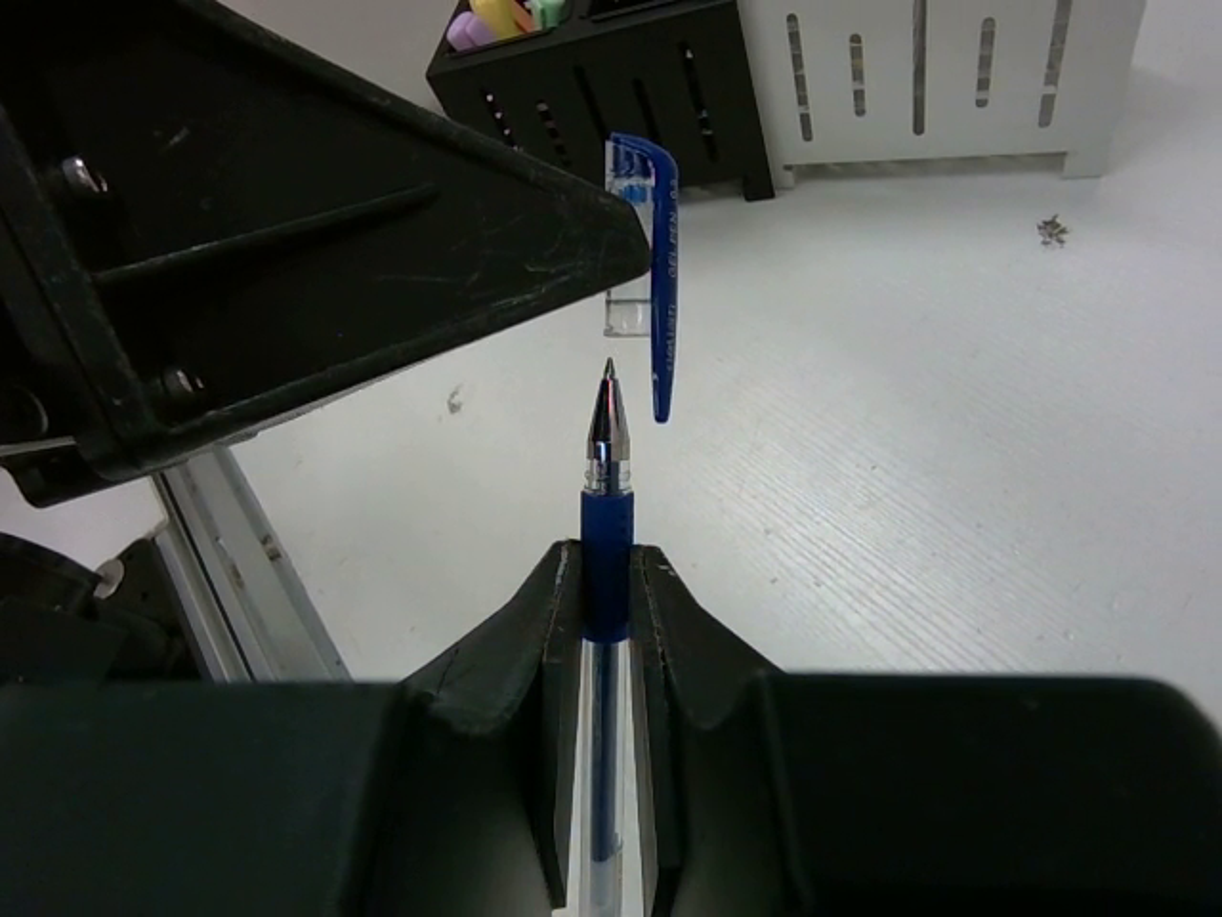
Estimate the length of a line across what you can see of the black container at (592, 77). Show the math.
Real size ≈ 18.9 cm
Opposite edges: (438, 100), (755, 100)
Size in the image = 755 − 438 = 317 px
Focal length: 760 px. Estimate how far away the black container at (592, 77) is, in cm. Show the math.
Distance = focal length × real size ÷ size in the image = 760 × 18.9 ÷ 317 = 45.3 cm
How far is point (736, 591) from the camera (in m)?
0.355
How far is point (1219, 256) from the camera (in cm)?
36.0
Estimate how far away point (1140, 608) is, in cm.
29.6
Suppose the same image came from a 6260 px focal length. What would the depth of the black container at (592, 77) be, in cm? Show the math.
Distance = focal length × real size ÷ size in the image = 6260 × 18.9 ÷ 317 = 373.2 cm
